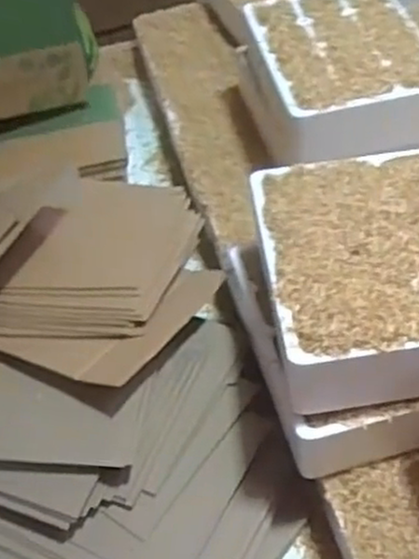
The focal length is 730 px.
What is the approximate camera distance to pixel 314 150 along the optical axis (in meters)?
0.80

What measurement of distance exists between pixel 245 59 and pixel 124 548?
0.65 m

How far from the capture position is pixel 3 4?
1014mm

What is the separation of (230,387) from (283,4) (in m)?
0.52

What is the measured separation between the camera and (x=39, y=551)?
677 mm

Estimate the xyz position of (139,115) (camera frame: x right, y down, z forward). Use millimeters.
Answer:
(-108, -261, 1215)

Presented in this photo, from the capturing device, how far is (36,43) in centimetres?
104.8

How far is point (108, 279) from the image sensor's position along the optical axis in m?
0.94

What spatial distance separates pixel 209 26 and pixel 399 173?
2.149 ft

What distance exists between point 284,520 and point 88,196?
47.6 centimetres

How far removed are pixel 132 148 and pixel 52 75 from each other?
152 millimetres

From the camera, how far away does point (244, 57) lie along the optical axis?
1.01 m

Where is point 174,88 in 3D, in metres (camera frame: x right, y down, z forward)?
(-0.047, -0.280, 1.115)

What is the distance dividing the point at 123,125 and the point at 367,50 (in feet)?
1.49

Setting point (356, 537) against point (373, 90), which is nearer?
point (356, 537)

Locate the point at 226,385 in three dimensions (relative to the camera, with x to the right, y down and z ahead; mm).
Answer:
(18, 107, 719)

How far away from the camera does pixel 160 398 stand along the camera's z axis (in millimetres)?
704

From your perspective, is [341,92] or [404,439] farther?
[341,92]

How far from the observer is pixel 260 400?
0.70 meters

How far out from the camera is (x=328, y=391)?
1.933 ft
